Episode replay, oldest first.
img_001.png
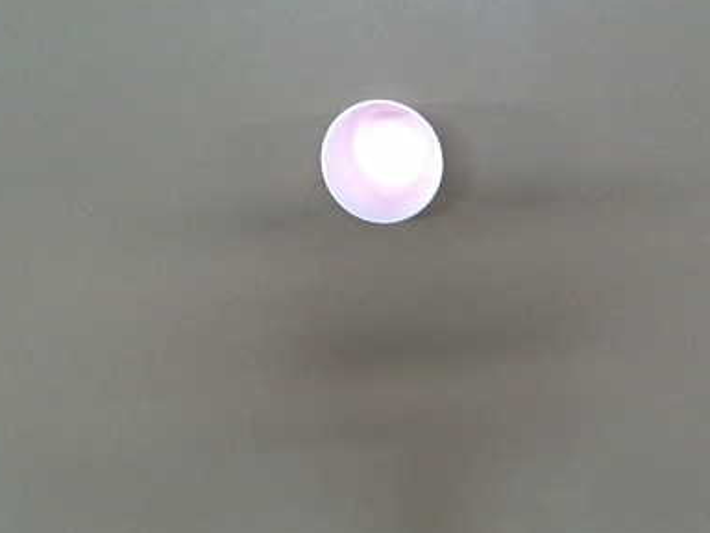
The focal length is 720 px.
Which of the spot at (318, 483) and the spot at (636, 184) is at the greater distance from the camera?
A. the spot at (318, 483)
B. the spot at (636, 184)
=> A. the spot at (318, 483)
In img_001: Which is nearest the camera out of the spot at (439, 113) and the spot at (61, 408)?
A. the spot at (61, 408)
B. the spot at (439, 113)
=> B. the spot at (439, 113)
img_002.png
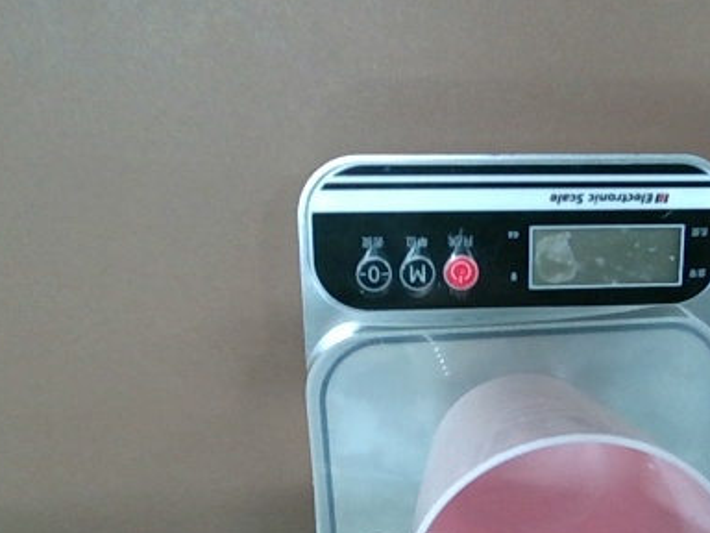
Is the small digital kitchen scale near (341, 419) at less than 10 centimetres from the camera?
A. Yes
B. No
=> B. No
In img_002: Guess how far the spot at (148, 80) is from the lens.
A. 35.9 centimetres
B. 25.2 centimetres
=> B. 25.2 centimetres
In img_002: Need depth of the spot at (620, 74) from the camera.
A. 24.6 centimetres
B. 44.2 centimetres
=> A. 24.6 centimetres
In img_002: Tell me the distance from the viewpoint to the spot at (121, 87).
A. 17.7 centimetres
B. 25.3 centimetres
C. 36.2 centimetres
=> B. 25.3 centimetres
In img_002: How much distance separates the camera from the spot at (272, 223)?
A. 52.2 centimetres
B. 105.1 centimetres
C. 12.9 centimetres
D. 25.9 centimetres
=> D. 25.9 centimetres
